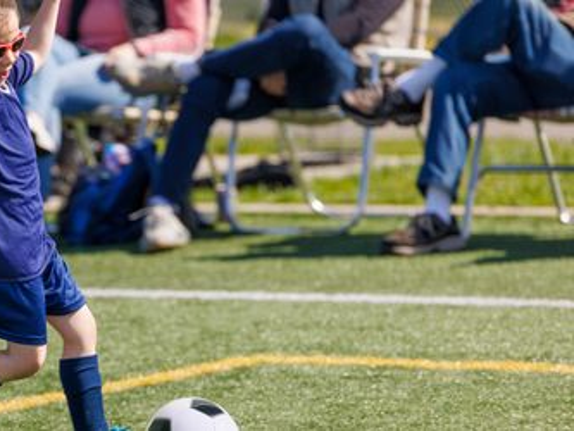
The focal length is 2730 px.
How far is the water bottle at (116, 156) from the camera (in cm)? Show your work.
Edge pixels: (115, 142), (115, 174)
Physical span ≈ 16.1 cm
Span in pixels = 174 − 142 = 32 px
Depth = focal length × physical span ÷ span in pixels = 2730 × 16.1 ÷ 32 = 1373.5 cm
